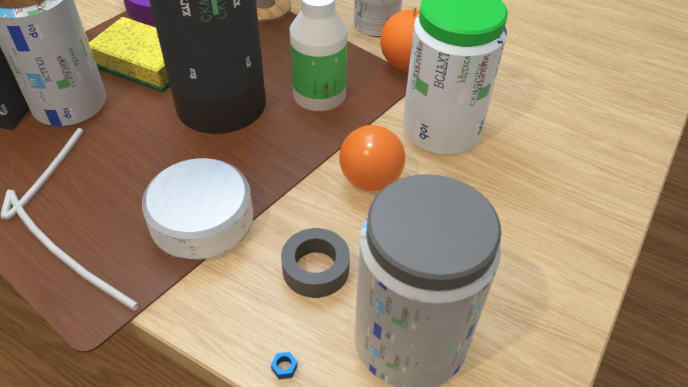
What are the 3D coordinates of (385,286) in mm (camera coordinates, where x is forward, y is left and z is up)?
(351, -23, -52)

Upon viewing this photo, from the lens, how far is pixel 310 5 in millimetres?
544

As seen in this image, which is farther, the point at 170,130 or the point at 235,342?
the point at 170,130

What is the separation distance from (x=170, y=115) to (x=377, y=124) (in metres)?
0.201

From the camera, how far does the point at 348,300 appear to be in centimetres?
48.1

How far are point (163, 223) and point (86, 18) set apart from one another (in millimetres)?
360

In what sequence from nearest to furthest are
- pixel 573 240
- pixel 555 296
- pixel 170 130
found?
1. pixel 555 296
2. pixel 573 240
3. pixel 170 130

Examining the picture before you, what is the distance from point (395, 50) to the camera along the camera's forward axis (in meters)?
0.626

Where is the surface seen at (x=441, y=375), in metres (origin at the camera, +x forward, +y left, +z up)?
(0.420, -0.065, -0.121)

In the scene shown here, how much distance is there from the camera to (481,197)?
367mm

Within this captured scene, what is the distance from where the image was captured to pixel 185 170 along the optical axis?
1.691 ft

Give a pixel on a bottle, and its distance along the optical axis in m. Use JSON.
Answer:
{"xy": [319, 56], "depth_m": 0.568}

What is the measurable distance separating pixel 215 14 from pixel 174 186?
14.1 cm

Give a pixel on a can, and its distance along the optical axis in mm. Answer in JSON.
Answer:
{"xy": [198, 208], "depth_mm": 489}

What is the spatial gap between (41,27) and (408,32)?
1.073 ft

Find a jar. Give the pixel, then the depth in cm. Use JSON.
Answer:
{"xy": [453, 72], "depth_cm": 50.8}

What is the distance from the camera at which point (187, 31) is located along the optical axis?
50.9 centimetres

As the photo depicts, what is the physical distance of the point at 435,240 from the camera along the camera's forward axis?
1.136ft

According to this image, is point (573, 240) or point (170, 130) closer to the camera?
point (573, 240)

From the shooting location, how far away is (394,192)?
369 mm
